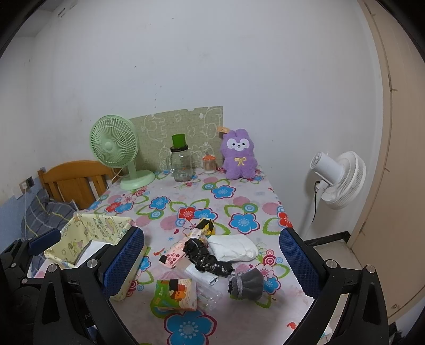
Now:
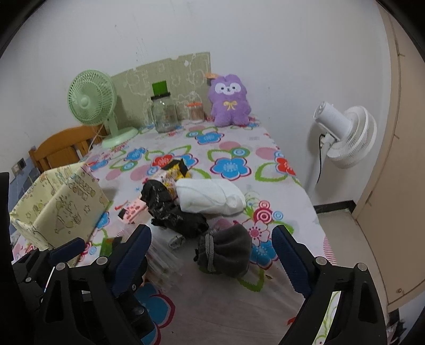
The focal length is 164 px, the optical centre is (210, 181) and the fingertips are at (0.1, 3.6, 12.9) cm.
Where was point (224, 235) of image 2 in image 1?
[247, 276]
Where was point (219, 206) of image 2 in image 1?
[241, 257]
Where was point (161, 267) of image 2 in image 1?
[206, 297]
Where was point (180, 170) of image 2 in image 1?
[209, 228]
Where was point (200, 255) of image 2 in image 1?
[233, 288]
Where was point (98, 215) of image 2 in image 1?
[140, 259]
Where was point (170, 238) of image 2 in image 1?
[209, 278]
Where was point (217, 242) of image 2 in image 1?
[243, 280]
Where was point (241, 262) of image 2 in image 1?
[258, 291]
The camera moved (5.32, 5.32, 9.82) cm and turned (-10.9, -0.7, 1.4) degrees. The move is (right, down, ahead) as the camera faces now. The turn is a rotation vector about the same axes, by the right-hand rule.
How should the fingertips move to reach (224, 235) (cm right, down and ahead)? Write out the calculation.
Match in image 1: (247, 276)
Lens distortion: too large to triangulate
Estimated depth ≈ 16.1 cm
Right of the camera ≈ 1.4 cm
Down from the camera ≈ 5.5 cm
From the fingertips = (right, down, depth) − fingertips = (1.4, 5.5, 16.1) − (0.1, 3.6, 12.9) = (1.3, 1.9, 3.2) cm
Between the fingers? no
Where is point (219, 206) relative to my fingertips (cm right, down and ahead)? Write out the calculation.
Match in image 1: (241, 257)
Lens distortion: too large to triangulate
Estimated depth ≈ 20.6 cm
Right of the camera = (x − centre x) × depth / focal length = (219 − 210) × 20.6 / 164 = 1.1 cm
Down from the camera = (y − centre y) × depth / focal length = (206 − 181) × 20.6 / 164 = 3.1 cm
From the fingertips = (right, down, depth) − fingertips = (1.1, 3.1, 20.6) − (0.1, 3.6, 12.9) = (1.0, -0.5, 7.7) cm
Between the fingers? no
